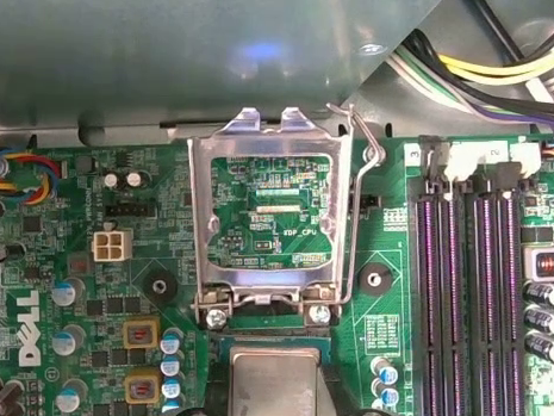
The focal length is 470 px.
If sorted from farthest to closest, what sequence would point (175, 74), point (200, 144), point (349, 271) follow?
point (349, 271), point (200, 144), point (175, 74)

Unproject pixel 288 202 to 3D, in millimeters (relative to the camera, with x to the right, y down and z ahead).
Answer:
(4, -2, 165)

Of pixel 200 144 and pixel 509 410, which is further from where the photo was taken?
pixel 509 410

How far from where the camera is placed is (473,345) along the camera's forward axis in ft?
0.550

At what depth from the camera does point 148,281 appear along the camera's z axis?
161 millimetres

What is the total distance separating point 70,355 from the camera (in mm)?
159

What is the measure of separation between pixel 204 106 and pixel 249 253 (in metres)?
0.052

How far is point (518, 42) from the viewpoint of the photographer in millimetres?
183

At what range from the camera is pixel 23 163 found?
0.157 metres

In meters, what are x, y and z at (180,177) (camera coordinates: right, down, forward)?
(-0.034, -0.011, 0.162)

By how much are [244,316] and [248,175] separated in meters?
0.049

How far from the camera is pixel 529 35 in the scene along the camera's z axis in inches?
7.22

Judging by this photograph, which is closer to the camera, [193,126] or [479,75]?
[479,75]

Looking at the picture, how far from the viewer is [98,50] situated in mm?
90

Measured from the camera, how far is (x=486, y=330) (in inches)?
6.50

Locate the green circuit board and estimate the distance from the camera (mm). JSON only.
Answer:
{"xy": [44, 271], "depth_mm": 158}

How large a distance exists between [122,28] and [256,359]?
0.375 ft

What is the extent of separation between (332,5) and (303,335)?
11.4 centimetres

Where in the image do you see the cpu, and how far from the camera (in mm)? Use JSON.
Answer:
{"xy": [275, 392], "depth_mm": 157}
